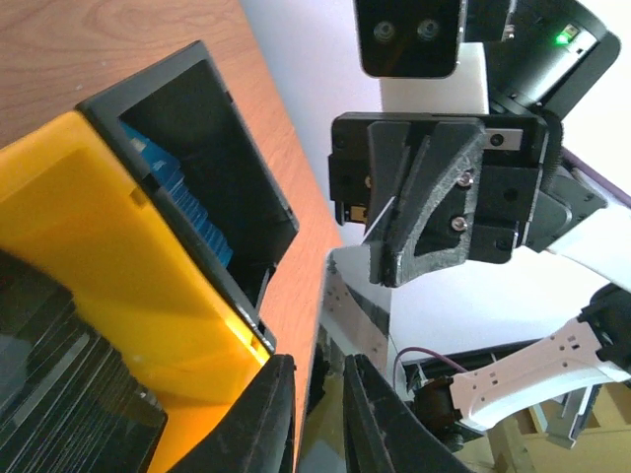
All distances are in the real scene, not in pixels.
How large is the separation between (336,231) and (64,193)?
59.6cm

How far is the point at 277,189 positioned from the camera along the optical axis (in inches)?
10.74

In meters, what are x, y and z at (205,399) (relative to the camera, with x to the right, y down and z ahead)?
(-0.058, 0.088, 0.208)

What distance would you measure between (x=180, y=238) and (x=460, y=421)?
490mm

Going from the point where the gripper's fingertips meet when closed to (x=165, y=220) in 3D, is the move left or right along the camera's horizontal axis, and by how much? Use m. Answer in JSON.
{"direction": "left", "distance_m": 0.059}

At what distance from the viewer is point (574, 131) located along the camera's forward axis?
589 millimetres

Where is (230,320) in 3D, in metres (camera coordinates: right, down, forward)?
(-0.037, 0.038, 0.174)

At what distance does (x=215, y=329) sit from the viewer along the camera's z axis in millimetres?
173

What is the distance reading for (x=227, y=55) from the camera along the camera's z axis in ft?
1.484

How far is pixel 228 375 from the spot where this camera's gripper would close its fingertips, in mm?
113

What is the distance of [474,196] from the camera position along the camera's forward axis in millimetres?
174

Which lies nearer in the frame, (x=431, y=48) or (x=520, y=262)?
(x=431, y=48)

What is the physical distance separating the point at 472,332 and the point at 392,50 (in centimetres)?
83.5

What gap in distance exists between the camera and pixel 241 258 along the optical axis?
29.9 centimetres

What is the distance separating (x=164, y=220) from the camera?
0.152m

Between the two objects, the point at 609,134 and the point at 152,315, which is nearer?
the point at 152,315

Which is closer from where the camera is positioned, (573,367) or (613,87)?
(573,367)

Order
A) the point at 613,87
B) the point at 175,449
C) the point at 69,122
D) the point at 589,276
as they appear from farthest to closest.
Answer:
the point at 589,276, the point at 613,87, the point at 175,449, the point at 69,122

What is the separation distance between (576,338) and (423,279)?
1.276 feet

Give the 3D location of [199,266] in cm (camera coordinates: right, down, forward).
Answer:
(-4.8, 1.2, 16.5)

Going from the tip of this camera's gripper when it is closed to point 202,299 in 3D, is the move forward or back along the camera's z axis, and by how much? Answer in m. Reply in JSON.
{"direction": "forward", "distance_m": 0.069}

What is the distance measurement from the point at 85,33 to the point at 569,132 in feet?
2.116

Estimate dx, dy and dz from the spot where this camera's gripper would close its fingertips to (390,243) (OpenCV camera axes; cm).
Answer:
(2.5, -3.3, 3.2)

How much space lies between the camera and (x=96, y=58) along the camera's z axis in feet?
0.817

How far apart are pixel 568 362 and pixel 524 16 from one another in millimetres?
386

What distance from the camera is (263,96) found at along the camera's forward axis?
1.753 ft

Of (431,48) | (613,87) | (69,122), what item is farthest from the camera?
(613,87)
